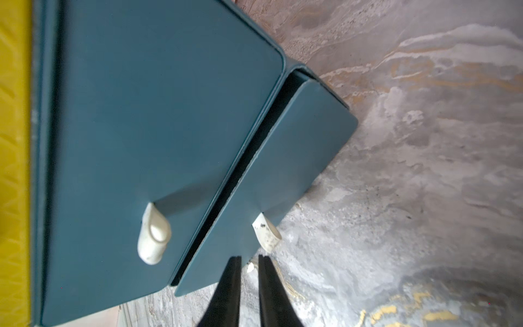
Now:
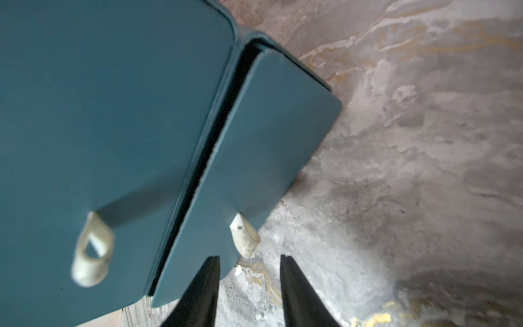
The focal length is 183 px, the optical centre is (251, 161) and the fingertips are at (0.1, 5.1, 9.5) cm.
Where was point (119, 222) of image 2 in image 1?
[171, 213]
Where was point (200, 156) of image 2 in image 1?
[239, 160]
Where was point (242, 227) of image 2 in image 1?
[265, 224]
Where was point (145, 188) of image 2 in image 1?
[192, 186]
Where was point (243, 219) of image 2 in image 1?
[265, 218]
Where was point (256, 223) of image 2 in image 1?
[274, 223]
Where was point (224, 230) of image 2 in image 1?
[247, 228]
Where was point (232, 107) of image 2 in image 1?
[275, 123]
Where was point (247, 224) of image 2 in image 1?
[269, 223]
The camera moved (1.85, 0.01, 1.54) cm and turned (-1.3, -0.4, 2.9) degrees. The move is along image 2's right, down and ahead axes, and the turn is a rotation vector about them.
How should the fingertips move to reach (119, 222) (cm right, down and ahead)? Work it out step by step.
In image 1: (171, 213)
Lens distortion: small
Corrected for the turn = (171, 213) rotated by (1.3, 0.4, -2.9) degrees = (176, 212)
Shift in x = 176 - 119 = 57 px
Pixels from centre = 176 - 251 = -75 px
Depth = (focal length * move right - pixels from centre * move ahead) / shift = (183 * 1.85 - (-75) * 1.54) / 57 = (338.55 - (-115.5)) / 57 = 454.05 / 57 = 8.0 cm
Right of the camera ≈ -5.7 cm
Down from the camera ≈ 2.5 cm
Offset = (right, down, depth) - fingertips = (-5.7, 2.5, 8.0) - (0.1, 5.1, 9.5) = (-5.8, -2.6, -1.5) cm
Between the fingers? no
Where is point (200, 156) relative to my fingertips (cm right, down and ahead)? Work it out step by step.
In image 1: (239, 160)
Lens distortion: small
Corrected for the turn = (239, 160) rotated by (1.3, 0.4, -2.9) degrees = (240, 156)
Shift in x = 240 - 200 = 40 px
Pixels from centre = 240 - 251 = -11 px
Depth = (focal length * move right - pixels from centre * move ahead) / shift = (183 * 1.85 - (-11) * 1.54) / 40 = (338.55 - (-16.94)) / 40 = 355.49 / 40 = 8.9 cm
Right of the camera = (x - centre x) * depth / focal length = (200 - 251) * 8.9 / 183 = -2.5 cm
Down from the camera = (y - centre y) * depth / focal length = (156 - 161) * 8.9 / 183 = -0.2 cm
Offset = (right, down, depth) - fingertips = (-2.5, -0.2, 8.9) - (0.1, 5.1, 9.5) = (-2.6, -5.3, -0.6) cm
Between the fingers? no
